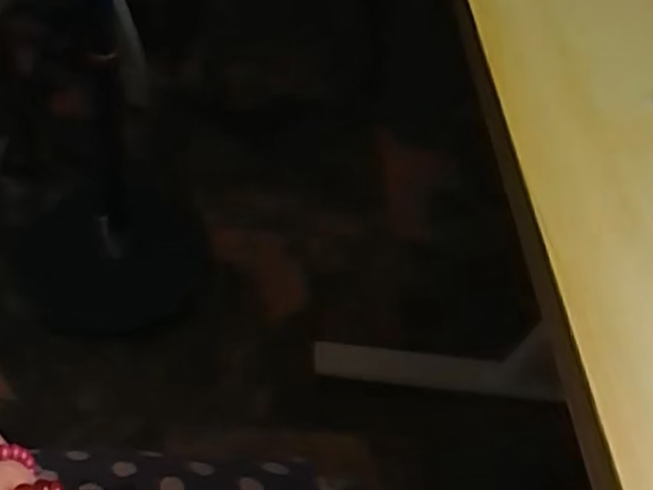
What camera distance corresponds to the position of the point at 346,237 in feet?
4.573

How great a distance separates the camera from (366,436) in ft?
3.637

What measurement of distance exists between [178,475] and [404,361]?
71.2 cm

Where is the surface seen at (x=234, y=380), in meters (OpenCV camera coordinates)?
(-0.163, 0.230, 1.139)

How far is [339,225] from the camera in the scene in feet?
4.594

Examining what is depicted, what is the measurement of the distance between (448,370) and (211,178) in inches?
23.44

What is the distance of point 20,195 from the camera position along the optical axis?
1276 millimetres

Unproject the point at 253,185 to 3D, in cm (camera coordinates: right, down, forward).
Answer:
(-16.0, -12.5, 140.0)

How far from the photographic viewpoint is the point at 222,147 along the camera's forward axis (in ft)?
4.636

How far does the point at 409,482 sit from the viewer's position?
3.537 ft

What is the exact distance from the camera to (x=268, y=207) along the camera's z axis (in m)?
1.392

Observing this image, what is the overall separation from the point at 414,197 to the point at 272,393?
0.529 meters

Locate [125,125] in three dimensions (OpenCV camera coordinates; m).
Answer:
(-0.433, -0.256, 1.374)

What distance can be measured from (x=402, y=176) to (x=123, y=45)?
0.701 metres

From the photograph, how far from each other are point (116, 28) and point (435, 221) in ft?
2.710

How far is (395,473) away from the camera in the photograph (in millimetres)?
1084

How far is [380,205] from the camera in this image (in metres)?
1.432
